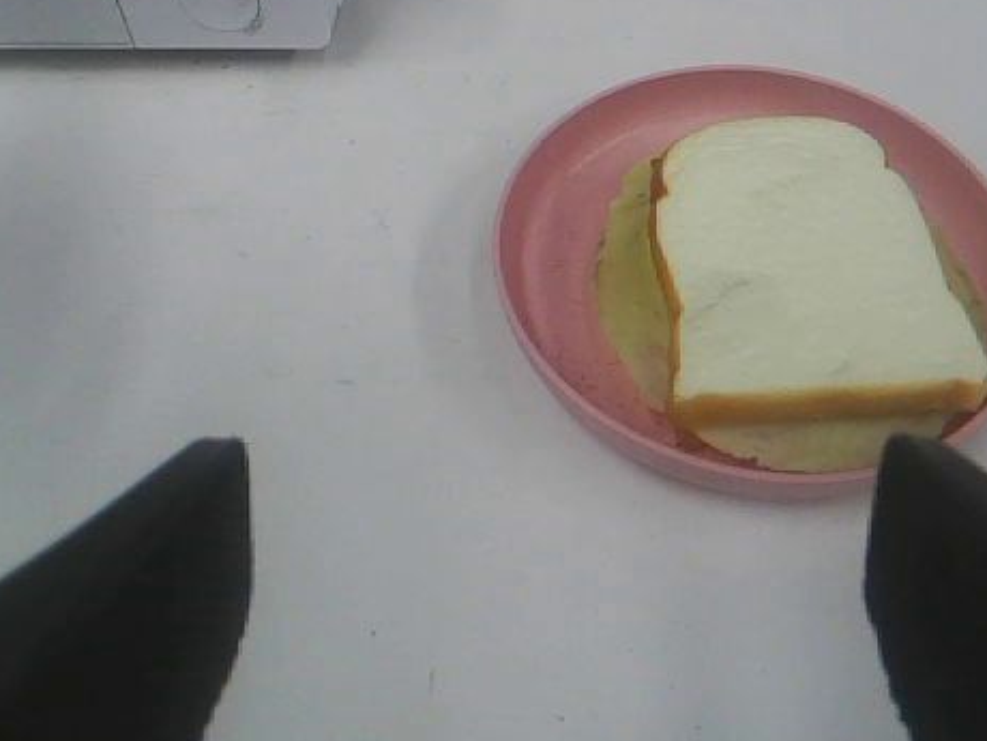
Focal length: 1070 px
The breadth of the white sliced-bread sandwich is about 4 inches.
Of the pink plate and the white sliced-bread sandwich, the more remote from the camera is the pink plate.
